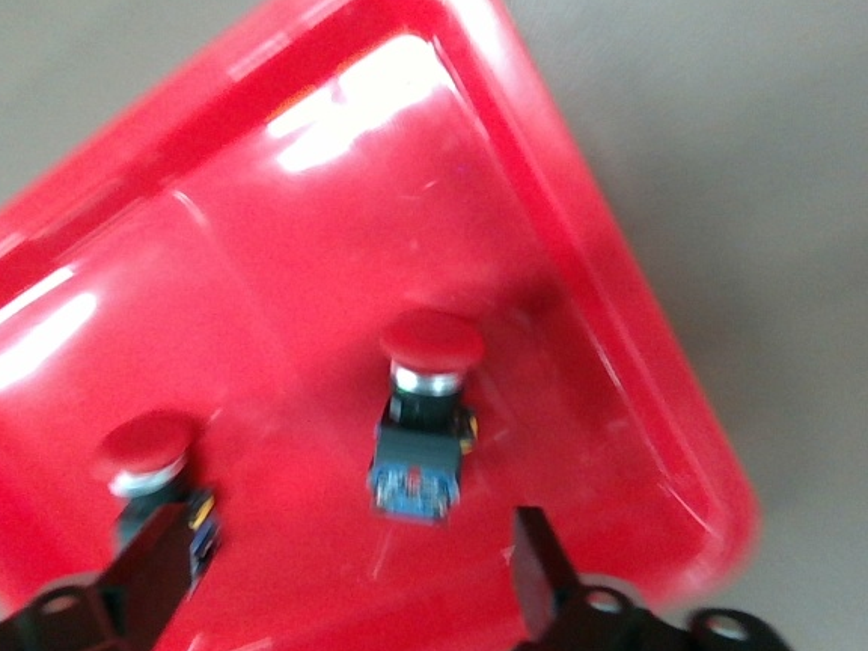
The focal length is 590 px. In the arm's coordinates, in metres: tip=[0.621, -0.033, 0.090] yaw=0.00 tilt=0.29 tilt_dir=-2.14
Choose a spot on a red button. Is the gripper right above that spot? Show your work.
Red button: pixel (431, 341)
Spot straight below the gripper: (390, 407)
Error right in the image ≈ 0.014 m
Error up in the image ≈ 0.024 m
Image right, in the arm's axes = (cos(yaw), sin(yaw)) = (cos(0.00), sin(0.00)) = (1.000, 0.000)
Image up, in the arm's axes = (-sin(yaw), cos(yaw)) = (0.000, 1.000)
Move = error right · image right + error up · image up = 0.014 · (1.000, 0.000) + 0.024 · (0.000, 1.000) = (0.014, 0.024) m
New position = tip + move = (0.621, -0.033) + (0.014, 0.024) = (0.635, -0.009) m
Length of the move = √(0.014² + 0.024²) = 0.028 m
Lined up (within 0.02 m)? 0.028 ≥ 0.02, so no
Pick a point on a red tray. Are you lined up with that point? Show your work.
Red tray: pixel (363, 158)
Spot straight below the gripper: (390, 407)
Error right in the image ≈ -0.013 m
Error up in the image ≈ 0.091 m
Image right, in the arm's axes = (cos(yaw), sin(yaw)) = (cos(0.00), sin(0.00)) = (1.000, 0.000)
Image up, in the arm's axes = (-sin(yaw), cos(yaw)) = (0.000, 1.000)
Move = error right · image right + error up · image up = -0.013 · (1.000, 0.000) + 0.091 · (0.000, 1.000) = (-0.013, 0.091) m
New position = tip + move = (0.621, -0.033) + (-0.013, 0.091) = (0.608, 0.058) m
Length of the move = √((-0.013)² + 0.091²) = 0.092 m
Lined up (within 0.02 m)? 0.092 ≥ 0.02, so no
